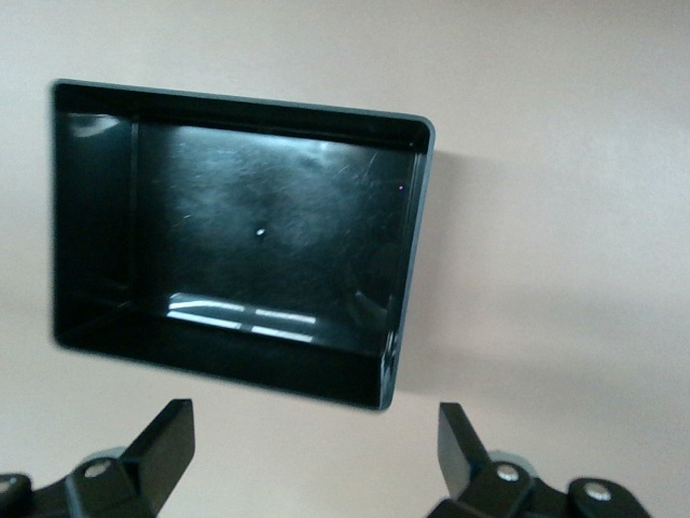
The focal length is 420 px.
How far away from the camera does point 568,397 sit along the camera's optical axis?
0.422 metres

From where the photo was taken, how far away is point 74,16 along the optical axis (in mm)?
431

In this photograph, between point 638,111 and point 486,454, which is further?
point 638,111

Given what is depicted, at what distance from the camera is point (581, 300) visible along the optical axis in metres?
0.404

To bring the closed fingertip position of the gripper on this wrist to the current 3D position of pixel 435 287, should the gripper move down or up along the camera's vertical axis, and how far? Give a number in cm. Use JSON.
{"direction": "up", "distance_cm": 3.2}

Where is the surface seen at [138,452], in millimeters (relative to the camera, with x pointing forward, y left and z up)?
(116, 58, -54)

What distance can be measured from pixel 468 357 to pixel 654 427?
0.195 m

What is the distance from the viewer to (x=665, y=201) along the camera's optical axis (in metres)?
0.379

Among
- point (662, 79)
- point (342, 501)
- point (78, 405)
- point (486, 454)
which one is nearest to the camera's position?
point (486, 454)

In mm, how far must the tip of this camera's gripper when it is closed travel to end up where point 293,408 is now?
328

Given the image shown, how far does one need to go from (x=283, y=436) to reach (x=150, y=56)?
0.435m

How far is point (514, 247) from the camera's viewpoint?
0.405 m

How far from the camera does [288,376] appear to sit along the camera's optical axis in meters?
0.375

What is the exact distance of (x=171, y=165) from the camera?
1.396 feet

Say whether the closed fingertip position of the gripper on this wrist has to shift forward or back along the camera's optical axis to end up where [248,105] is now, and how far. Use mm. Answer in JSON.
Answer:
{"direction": "forward", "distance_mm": 161}

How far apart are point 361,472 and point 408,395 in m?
0.109

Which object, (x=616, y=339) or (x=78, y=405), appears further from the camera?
(x=78, y=405)

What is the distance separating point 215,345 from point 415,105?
0.992 feet

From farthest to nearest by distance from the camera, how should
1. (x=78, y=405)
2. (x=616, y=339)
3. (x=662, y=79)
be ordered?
1. (x=78, y=405)
2. (x=616, y=339)
3. (x=662, y=79)

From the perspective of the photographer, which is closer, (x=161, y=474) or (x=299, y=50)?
(x=161, y=474)

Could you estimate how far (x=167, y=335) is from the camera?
416 millimetres

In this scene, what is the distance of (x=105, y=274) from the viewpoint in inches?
16.39

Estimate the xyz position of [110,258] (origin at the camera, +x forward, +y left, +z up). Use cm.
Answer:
(42.1, 24.1, 0.2)

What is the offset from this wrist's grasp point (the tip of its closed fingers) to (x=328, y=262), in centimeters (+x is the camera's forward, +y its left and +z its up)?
(25.5, 0.9, 5.8)

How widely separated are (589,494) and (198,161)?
0.416 meters

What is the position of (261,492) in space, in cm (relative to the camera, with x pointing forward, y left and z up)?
(49.4, 10.3, -27.7)

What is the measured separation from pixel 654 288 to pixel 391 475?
33.1 cm
